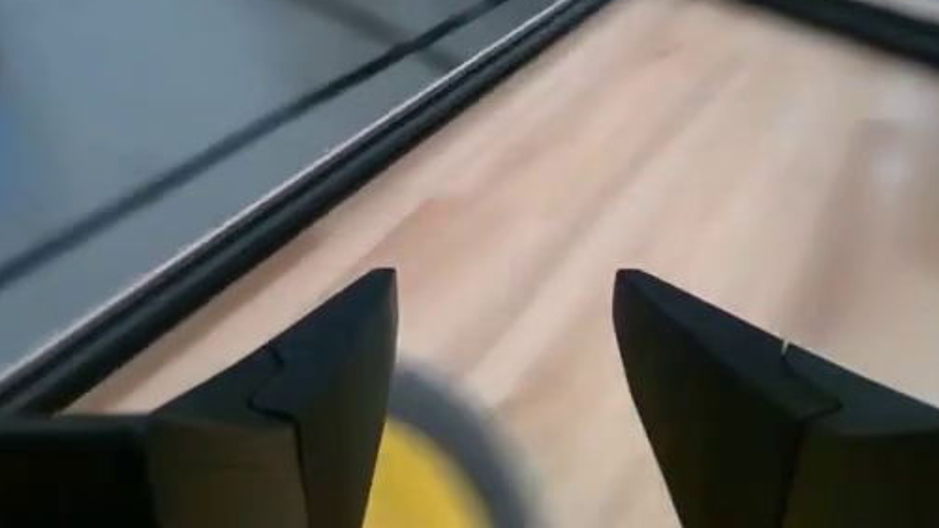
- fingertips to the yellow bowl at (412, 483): 13.4cm
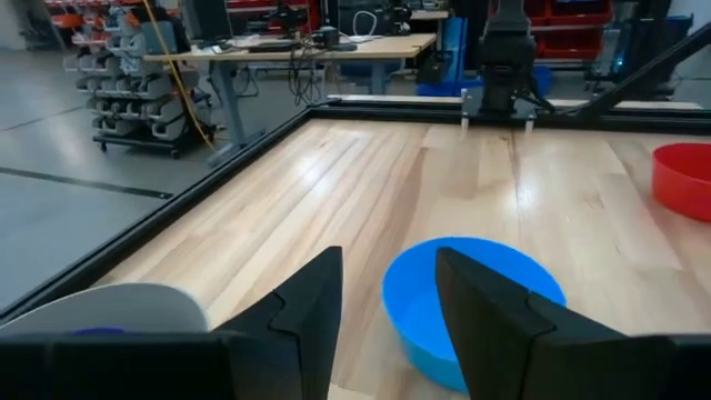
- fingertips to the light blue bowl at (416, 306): 19.9cm
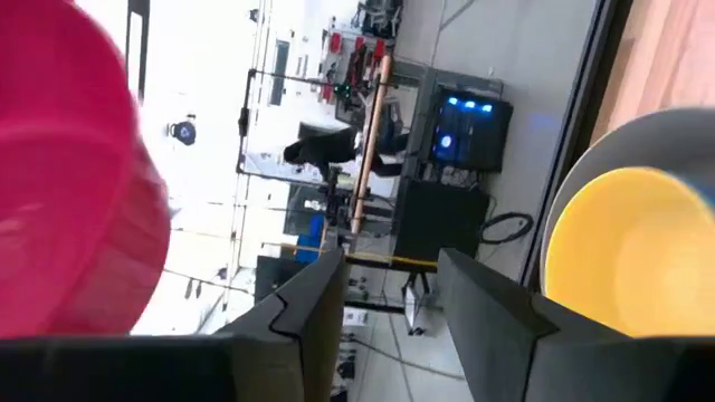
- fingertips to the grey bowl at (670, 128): 18.7cm
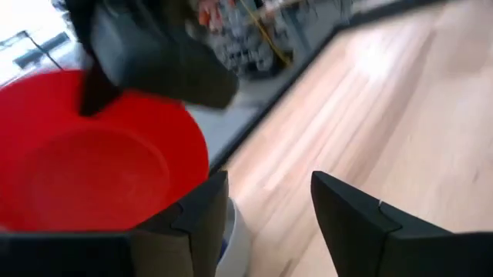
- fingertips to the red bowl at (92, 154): 14.3cm
